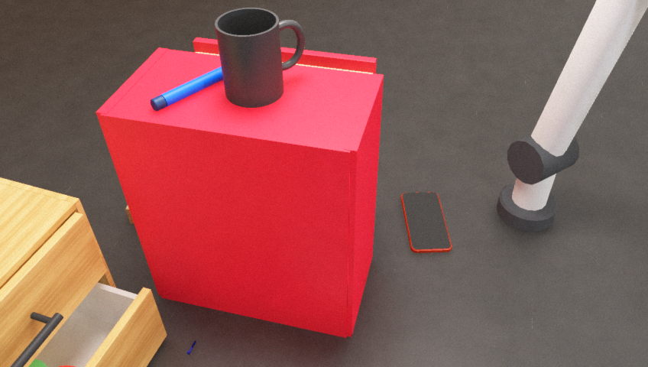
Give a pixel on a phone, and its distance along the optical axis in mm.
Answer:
(426, 222), 1010 mm

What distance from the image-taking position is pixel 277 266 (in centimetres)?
77.5

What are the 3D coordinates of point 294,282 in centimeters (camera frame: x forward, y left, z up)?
(78.9, 4.1, -13.8)

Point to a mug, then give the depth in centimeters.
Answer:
(254,55), 63.2 centimeters

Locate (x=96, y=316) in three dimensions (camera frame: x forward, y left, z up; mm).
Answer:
(863, 346, -203)

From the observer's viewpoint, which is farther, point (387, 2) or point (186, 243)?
point (387, 2)

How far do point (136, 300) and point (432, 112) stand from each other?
2.579 feet

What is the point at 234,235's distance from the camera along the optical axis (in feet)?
2.477

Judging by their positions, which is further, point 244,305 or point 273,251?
point 244,305

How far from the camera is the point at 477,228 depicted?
1010 millimetres

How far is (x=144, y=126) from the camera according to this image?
0.664 meters

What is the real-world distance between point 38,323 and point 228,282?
25.5 centimetres

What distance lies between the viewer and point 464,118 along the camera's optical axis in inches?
49.63

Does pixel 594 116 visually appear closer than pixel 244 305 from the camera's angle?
No

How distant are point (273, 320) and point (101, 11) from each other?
1.249 meters

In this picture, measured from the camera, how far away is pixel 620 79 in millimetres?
1371

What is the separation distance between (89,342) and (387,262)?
18.85 inches

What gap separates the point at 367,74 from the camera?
0.729m

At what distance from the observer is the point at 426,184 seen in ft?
3.603
